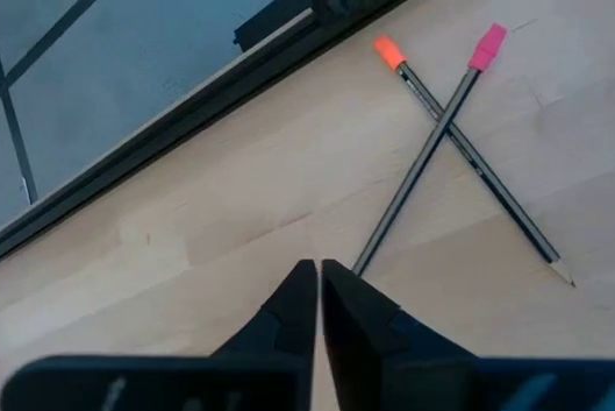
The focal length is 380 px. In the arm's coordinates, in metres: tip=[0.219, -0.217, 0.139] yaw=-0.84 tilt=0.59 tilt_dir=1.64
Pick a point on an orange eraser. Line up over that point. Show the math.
Orange eraser: pixel (388, 51)
Where the gripper would land: (410, 235)
Offset right in the picture ≈ -0.013 m
Offset up in the picture ≈ 0.118 m
Picture right, in the arm's axes = (cos(yaw), sin(yaw)) = (cos(-0.84), sin(-0.84)) = (0.667, -0.745)
Picture up, in the arm's axes = (-sin(yaw), cos(yaw)) = (0.745, 0.667)
Move = offset right × picture right + offset up × picture up = -0.013 × (0.667, -0.745) + 0.118 × (0.745, 0.667) = (0.079, 0.088) m
Target = tip + move = (0.219, -0.217) + (0.079, 0.088) = (0.298, -0.129) m
Distance to move = √(0.079² + 0.088²) = 0.118 m
Lined up before the move (within 0.02 m)? 0.118 ≥ 0.02, so no
